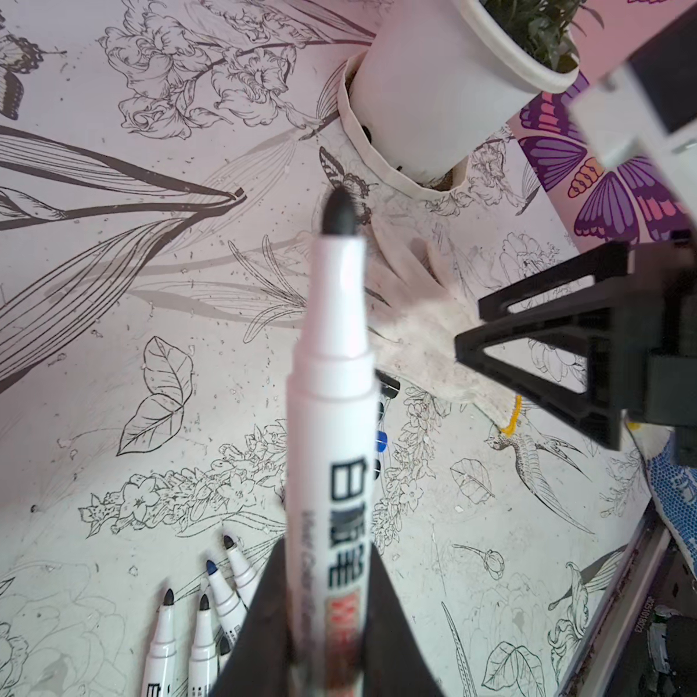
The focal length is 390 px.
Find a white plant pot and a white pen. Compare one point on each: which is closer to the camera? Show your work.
White plant pot: at (444, 81), depth ≈ 30.7 cm
White pen: at (339, 485), depth ≈ 5.8 cm
Depths: 5.8 < 30.7
Closer to the camera: white pen
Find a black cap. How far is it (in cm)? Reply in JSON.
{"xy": [342, 209], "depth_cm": 5.4}
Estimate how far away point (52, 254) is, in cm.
22.2
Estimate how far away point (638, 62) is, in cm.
13.5
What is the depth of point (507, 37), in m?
0.266
